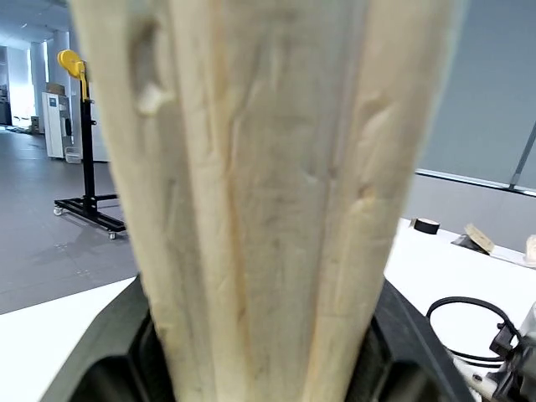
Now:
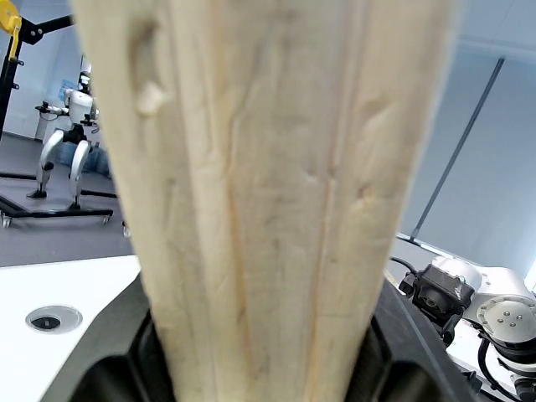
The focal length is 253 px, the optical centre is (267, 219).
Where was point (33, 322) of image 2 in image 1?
hidden
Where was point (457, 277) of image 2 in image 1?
out of view
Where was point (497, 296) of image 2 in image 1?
out of view
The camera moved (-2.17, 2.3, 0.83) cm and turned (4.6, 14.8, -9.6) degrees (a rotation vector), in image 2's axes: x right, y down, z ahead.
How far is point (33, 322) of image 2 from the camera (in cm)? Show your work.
Match in image 1: hidden, so can't triangulate
Depth by eye ≈ 29.8 cm
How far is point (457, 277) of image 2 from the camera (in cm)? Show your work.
Match in image 1: out of view, so can't triangulate
Depth by eye ≈ 27.9 cm
